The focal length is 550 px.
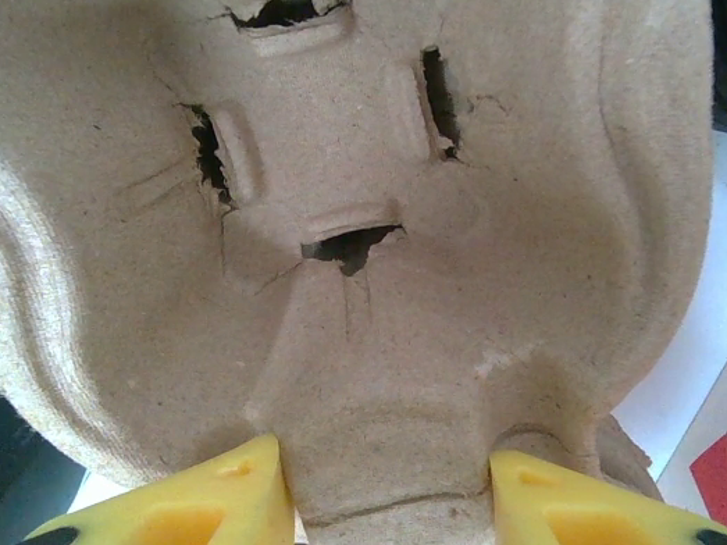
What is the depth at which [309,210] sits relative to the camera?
108mm

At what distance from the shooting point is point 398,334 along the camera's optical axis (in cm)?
9.7

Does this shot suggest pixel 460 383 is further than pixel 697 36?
Yes

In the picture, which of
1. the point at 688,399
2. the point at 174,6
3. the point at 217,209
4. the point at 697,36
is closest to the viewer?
the point at 697,36

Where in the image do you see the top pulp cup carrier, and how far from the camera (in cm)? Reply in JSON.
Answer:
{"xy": [359, 205], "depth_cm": 10.8}

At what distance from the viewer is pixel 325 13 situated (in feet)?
0.295

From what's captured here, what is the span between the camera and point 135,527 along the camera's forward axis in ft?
0.225

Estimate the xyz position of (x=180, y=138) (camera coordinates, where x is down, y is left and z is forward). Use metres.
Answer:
(-0.023, 0.032, 0.096)

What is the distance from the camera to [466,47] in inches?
3.42

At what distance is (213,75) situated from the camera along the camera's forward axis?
0.305 ft

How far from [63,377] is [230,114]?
0.164 feet

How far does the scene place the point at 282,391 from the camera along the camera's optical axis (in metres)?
0.096

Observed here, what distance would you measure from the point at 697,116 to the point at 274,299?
0.251ft

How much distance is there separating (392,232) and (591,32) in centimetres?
5.5

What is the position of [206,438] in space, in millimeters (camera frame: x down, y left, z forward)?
(28, 26, 92)

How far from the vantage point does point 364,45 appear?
0.094 meters

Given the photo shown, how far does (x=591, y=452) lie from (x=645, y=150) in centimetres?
5.0

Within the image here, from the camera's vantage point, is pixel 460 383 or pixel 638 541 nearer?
pixel 638 541
